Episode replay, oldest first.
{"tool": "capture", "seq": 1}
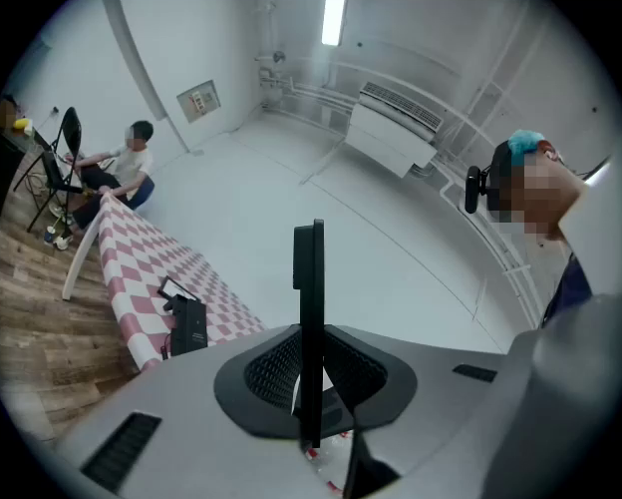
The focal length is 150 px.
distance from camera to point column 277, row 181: 1.6 m
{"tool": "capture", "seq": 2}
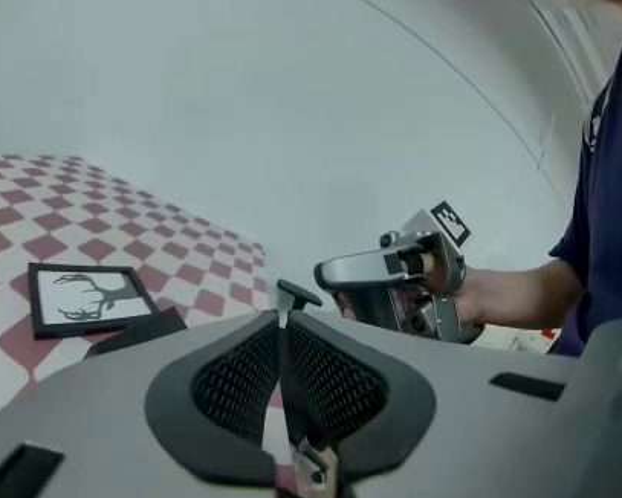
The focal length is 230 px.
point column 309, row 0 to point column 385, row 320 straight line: 1.3 m
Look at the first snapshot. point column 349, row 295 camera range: 1.2 m
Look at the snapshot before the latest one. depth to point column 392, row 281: 1.2 m
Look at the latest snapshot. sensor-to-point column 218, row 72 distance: 0.7 m
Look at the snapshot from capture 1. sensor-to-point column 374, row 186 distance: 1.6 m
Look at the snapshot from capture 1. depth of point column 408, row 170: 1.5 m
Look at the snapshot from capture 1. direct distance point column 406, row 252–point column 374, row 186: 0.8 m
